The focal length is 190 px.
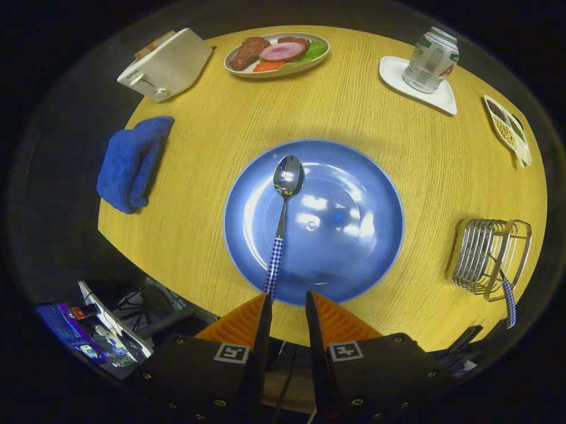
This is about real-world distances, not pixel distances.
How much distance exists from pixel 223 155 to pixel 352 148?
180mm

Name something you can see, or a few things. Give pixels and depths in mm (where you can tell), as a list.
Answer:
- white toaster (165,65)
- small divided dish (507,129)
- checked handle (509,302)
- wire cutlery holder (490,255)
- blue plate (356,224): 210 mm
- spoon (282,218): 224 mm

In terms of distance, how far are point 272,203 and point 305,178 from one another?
53mm

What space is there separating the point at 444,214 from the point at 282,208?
0.694 ft

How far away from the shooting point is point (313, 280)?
216 mm

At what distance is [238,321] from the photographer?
0.318 feet

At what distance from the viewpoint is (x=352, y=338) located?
73mm

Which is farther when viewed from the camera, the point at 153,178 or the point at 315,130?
the point at 153,178

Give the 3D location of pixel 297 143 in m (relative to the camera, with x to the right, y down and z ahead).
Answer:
(0.016, -0.090, 0.207)

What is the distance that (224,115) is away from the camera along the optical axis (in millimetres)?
268

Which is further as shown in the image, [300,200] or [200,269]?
[200,269]

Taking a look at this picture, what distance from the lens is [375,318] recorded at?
20.1 centimetres

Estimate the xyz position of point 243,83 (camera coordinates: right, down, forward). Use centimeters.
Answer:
(-7.2, -26.4, 26.5)

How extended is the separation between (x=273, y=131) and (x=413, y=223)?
230mm

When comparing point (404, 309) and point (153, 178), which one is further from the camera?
point (153, 178)

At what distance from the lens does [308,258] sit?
0.729 ft

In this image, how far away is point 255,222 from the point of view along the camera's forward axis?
0.770 feet

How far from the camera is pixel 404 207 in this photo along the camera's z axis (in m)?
0.202
